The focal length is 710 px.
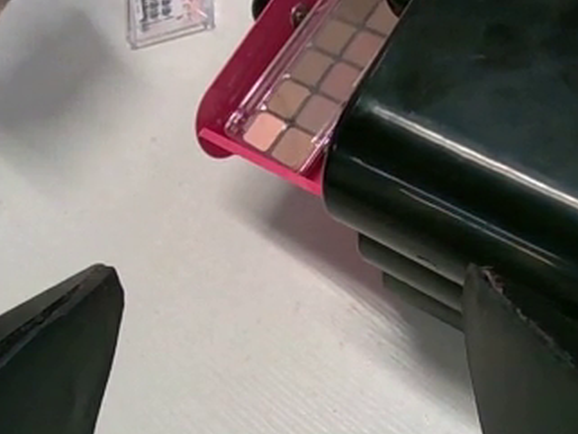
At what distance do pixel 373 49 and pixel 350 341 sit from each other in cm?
15.9

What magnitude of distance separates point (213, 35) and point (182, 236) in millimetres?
147

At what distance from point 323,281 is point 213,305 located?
6.8cm

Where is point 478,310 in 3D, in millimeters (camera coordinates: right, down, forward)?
(36, 18, 135)

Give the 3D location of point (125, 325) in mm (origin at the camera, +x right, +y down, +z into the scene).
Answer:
(-100, 66, 438)

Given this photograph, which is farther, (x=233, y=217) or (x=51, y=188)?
(x=51, y=188)

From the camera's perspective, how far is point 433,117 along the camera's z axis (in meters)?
0.22

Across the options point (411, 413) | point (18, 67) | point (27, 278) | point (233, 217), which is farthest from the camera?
point (18, 67)

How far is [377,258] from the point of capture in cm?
29.6

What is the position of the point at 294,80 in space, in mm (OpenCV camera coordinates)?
(3, -71, 364)

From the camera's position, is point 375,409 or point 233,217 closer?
point 375,409

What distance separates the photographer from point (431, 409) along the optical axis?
14.51 inches

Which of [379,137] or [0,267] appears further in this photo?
[0,267]

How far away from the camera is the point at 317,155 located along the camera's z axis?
345 mm

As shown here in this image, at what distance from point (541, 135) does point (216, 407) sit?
0.26 metres

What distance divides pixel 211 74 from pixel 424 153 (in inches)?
11.35

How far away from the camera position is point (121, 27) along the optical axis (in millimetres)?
520

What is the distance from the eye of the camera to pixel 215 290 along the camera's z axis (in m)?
0.43

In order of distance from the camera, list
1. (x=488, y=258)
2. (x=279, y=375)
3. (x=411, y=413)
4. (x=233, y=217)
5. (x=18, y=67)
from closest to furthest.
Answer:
(x=488, y=258) < (x=411, y=413) < (x=279, y=375) < (x=233, y=217) < (x=18, y=67)

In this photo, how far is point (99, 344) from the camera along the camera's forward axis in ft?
0.46

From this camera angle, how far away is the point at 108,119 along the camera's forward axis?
494 millimetres

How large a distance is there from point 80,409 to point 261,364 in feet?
0.93

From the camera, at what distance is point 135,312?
0.44 meters
